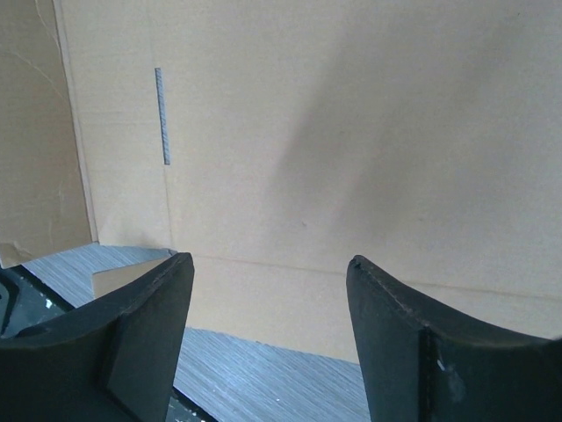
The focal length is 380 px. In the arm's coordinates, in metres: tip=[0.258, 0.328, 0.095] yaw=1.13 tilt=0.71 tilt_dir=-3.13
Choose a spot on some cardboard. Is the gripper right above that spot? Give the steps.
Cardboard: at (414, 132)
Spot straight below the gripper: (317, 214)
Error right in the image ≈ 0.050 m
Error up in the image ≈ 0.048 m
Image right, in the arm's axes = (cos(yaw), sin(yaw)) = (cos(1.13), sin(1.13)) = (0.427, 0.904)
Image up, in the arm's axes = (-sin(yaw), cos(yaw)) = (-0.904, 0.427)
Move = error right × image right + error up × image up = 0.050 × (0.427, 0.904) + 0.048 × (-0.904, 0.427) = (-0.022, 0.066) m
Target = tip + move = (0.258, 0.328) + (-0.022, 0.066) = (0.236, 0.394) m
Length of the move = √((-0.022)² + 0.066²) = 0.070 m
Lined up (within 0.02 m)? 0.070 ≥ 0.02, so no
